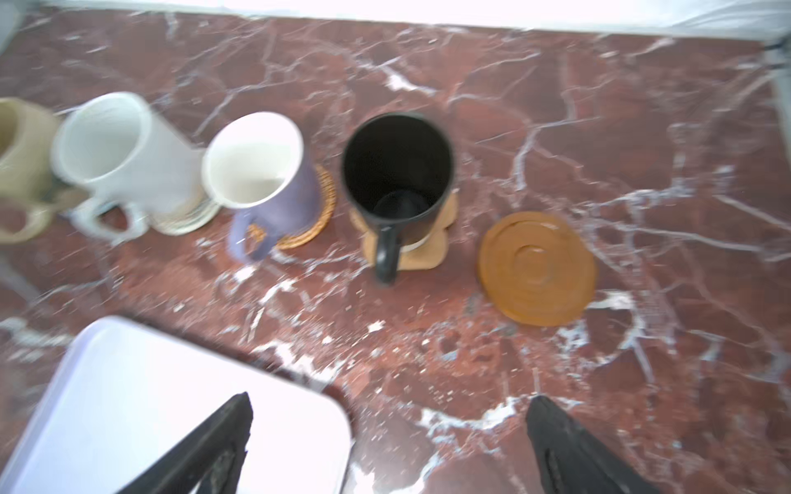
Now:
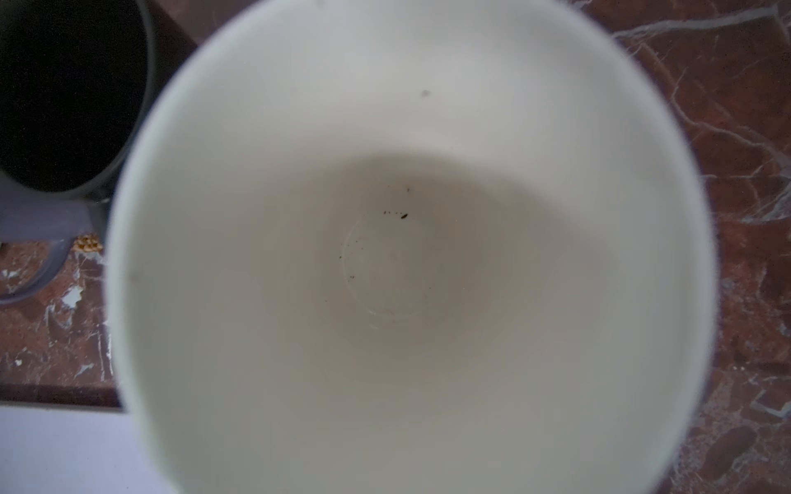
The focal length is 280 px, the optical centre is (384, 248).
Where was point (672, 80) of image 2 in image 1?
[695, 269]
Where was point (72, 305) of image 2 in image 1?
[240, 279]
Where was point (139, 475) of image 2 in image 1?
hidden
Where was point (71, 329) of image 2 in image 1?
[231, 296]
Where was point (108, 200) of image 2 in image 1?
[394, 229]
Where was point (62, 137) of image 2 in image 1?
[355, 186]
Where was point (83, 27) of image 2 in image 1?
[388, 141]
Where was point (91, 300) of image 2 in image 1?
[256, 280]
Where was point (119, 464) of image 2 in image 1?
hidden
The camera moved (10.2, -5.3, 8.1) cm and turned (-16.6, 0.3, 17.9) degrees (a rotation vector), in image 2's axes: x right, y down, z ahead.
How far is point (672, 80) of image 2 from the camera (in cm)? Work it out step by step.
Same point in image 1: (695, 269)
Lens distortion: small, but non-square pixels can throw off triangulation
Depth ≈ 17.4 cm
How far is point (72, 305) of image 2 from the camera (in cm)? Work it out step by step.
Same point in image 1: (240, 279)
Lens distortion: small
Without the rotation = (240, 279) rotated by (16.6, -0.3, -17.9) degrees = (244, 242)
Disparity in x = 244 - 72 = 172 px
Pixels from centre = 244 - 384 = -140 px
Depth = (focal length · move right - pixels from centre · move ahead) / disparity = (280 · 10.2 - (-140) · 8.1) / 172 = (2856 - (-1134)) / 172 = 3990 / 172 = 23.2 cm
